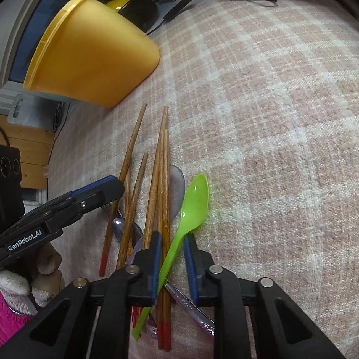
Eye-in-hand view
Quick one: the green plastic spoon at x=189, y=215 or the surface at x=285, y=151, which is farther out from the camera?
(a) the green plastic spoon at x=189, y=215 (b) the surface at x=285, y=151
(a)
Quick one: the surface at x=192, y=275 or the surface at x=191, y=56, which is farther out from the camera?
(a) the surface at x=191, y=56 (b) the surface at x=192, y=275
(a)
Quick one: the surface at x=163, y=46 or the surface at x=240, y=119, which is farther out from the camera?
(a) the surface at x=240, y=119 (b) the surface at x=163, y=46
(b)
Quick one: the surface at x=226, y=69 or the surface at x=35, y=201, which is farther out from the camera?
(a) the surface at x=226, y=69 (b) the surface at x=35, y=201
(b)
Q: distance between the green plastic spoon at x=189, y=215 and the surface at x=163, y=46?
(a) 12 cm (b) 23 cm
(b)
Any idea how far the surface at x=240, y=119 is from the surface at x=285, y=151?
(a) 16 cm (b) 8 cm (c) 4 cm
(c)
